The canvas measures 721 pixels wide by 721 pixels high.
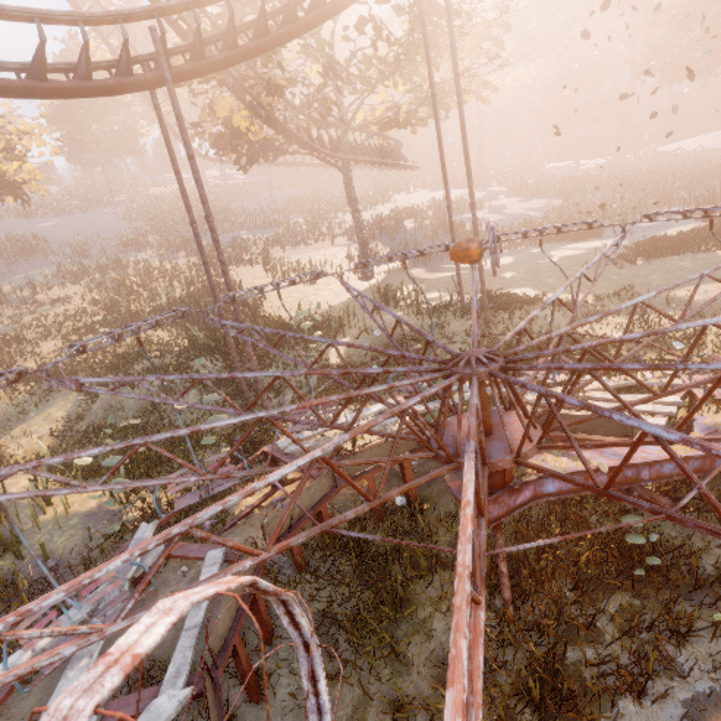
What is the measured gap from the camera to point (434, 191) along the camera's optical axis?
5185cm

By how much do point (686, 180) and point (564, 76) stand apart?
73.8ft

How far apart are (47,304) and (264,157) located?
51.7 ft

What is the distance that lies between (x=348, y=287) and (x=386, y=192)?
149ft

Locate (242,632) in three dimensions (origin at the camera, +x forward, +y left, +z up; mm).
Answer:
(6704, 1649, -3849)

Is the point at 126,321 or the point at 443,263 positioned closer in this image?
the point at 126,321

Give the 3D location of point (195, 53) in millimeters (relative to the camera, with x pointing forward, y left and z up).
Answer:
(11702, 3960, 7439)

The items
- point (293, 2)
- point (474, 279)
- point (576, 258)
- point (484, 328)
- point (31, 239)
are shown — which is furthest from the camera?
point (31, 239)

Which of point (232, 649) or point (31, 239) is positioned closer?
point (232, 649)

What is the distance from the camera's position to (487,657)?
526 centimetres

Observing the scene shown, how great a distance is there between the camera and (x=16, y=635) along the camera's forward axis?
2039mm

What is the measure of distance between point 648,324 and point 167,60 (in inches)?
548

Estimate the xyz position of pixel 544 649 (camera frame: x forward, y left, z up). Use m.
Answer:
(5.09, -2.06, -3.23)

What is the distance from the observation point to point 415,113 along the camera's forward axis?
2580 centimetres

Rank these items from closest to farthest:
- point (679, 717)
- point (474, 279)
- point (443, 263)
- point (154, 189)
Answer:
point (679, 717) < point (474, 279) < point (443, 263) < point (154, 189)

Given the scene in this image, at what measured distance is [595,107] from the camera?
175ft

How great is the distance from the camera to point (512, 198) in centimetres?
4320

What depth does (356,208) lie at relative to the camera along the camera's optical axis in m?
26.0

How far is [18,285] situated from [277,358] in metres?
24.5

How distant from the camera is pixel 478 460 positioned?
11.0 ft

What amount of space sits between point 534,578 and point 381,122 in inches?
1092

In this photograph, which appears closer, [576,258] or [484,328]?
[484,328]

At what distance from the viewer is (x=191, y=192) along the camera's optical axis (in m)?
60.8
